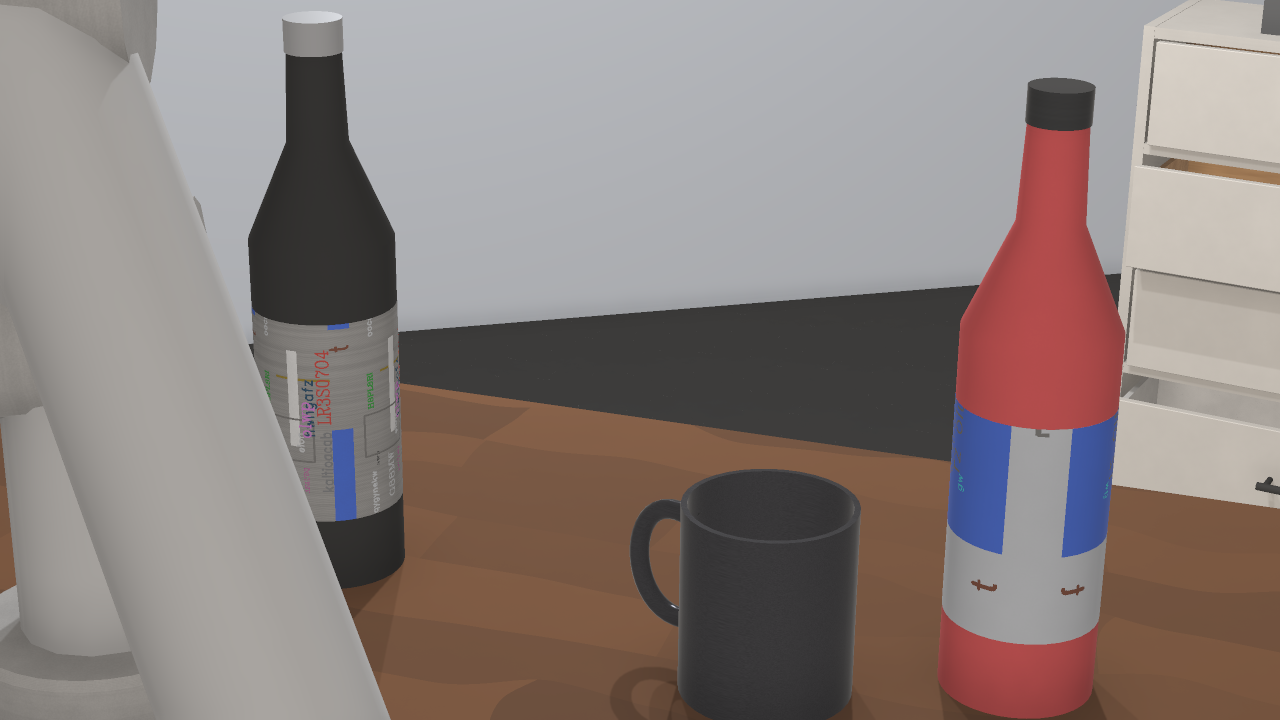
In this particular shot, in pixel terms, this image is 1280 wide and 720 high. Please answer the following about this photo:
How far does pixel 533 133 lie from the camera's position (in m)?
4.051

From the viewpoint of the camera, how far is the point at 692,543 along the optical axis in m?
1.032

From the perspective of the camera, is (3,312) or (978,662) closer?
(3,312)

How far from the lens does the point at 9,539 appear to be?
1229mm

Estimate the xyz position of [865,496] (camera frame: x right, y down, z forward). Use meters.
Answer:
(0.133, 0.080, 1.295)

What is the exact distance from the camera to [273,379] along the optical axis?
114.1cm

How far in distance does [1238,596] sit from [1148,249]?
181.4 cm

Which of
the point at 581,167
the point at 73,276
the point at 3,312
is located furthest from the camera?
the point at 581,167

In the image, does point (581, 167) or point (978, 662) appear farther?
point (581, 167)

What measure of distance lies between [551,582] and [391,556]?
0.288 feet

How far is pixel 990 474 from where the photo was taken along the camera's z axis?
3.342 feet

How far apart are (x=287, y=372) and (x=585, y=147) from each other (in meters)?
2.981

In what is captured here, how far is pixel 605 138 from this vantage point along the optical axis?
4.091m

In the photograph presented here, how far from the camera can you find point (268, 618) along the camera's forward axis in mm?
768

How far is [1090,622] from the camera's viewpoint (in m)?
1.051

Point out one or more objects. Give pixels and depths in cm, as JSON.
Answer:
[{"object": "mug", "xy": [760, 593], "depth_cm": 101.7}]

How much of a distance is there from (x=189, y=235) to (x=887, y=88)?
3485 mm

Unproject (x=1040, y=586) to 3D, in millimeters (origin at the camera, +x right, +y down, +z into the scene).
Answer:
(188, 106, 1029)
